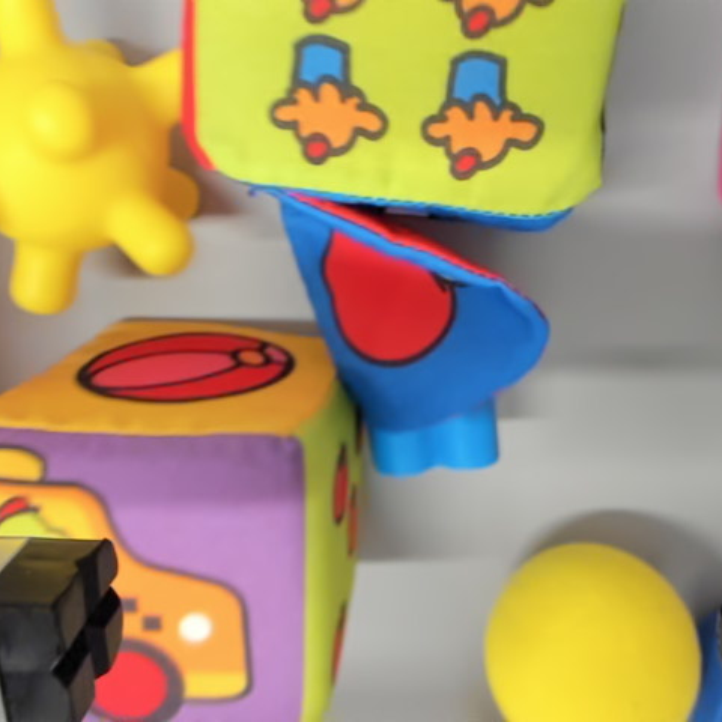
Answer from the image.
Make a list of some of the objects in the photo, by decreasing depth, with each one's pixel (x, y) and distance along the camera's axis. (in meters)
yellow ball: [581, 632]; 0.204 m
green soft toy cube: [482, 110]; 0.137 m

